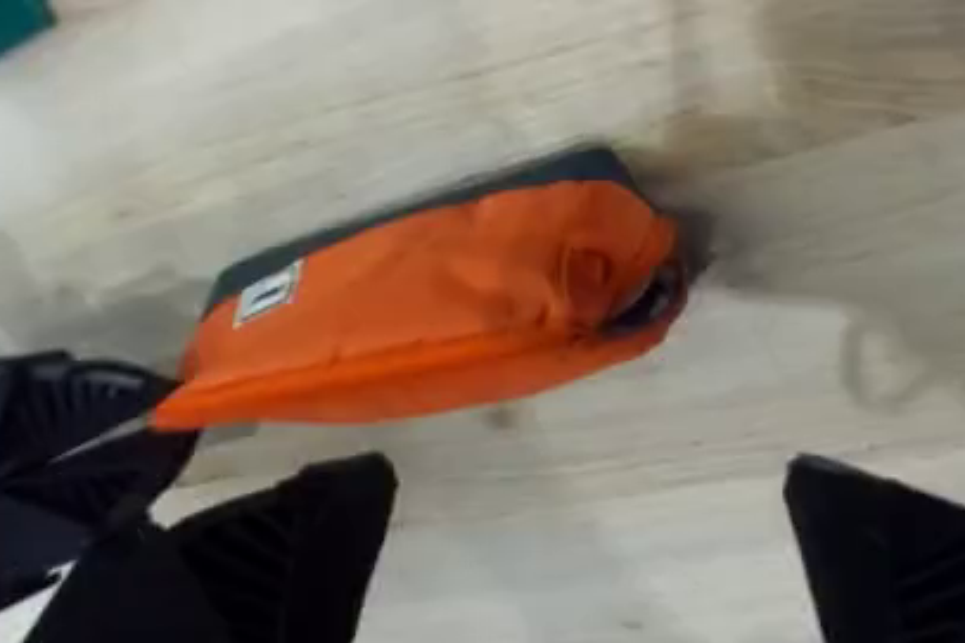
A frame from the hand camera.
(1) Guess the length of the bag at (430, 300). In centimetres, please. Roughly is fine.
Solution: It measures roughly 21 cm.
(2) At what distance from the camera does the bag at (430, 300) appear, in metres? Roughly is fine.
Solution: Its depth is about 0.30 m.
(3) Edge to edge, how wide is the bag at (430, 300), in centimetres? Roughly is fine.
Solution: My estimate is 8 cm.
